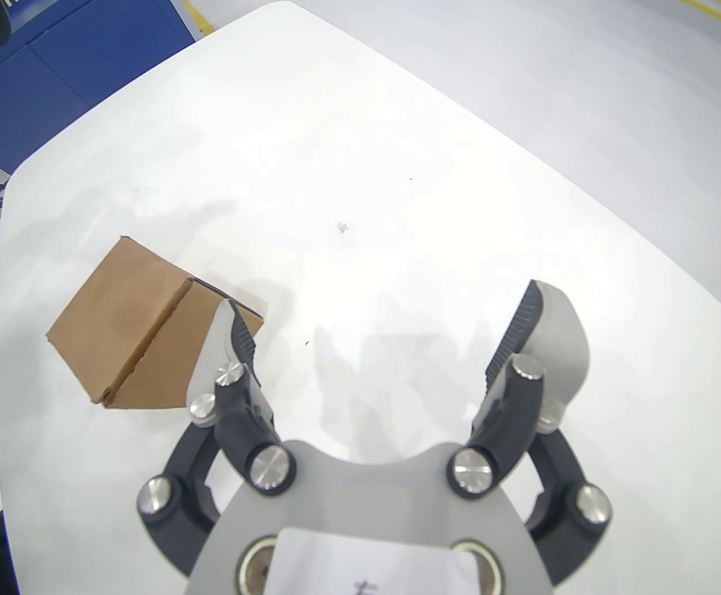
Operator: What is the distance between the spot at pixel column 551, row 115 and the spot at pixel column 634, row 232, measured point to point?
A. 8413 millimetres
B. 1310 millimetres
C. 2435 millimetres
D. 4526 millimetres
Robot: B.
Operator: Is the spot at pixel column 421, row 138 more distant from the camera than 140 millimetres?
A. Yes
B. No
Robot: A.
Operator: Estimate the camera's range to the spot at pixel column 551, row 115.
A. 1082 millimetres
B. 4232 millimetres
C. 2140 millimetres
Robot: A.
Operator: What is the distance between the camera and the spot at pixel column 636, row 355?
A. 68 millimetres
B. 108 millimetres
C. 172 millimetres
D. 42 millimetres
Robot: C.
